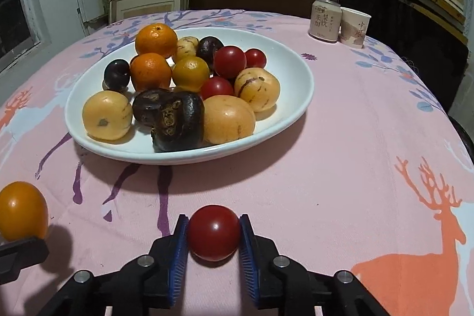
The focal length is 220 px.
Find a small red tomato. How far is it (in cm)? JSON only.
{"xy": [213, 231], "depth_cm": 10.4}
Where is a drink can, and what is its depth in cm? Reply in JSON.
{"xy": [325, 21], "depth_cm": 31.1}
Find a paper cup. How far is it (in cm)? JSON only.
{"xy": [354, 27], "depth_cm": 29.8}
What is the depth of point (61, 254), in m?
0.117
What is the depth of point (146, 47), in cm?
18.9
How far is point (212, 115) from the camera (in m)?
0.143
